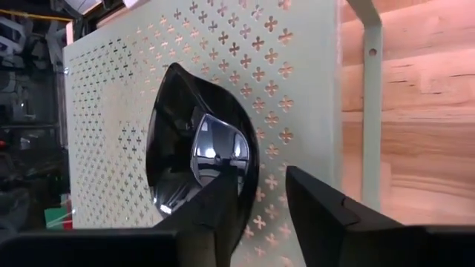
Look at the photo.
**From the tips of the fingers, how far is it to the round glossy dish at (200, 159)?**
About 1.2 in straight-line.

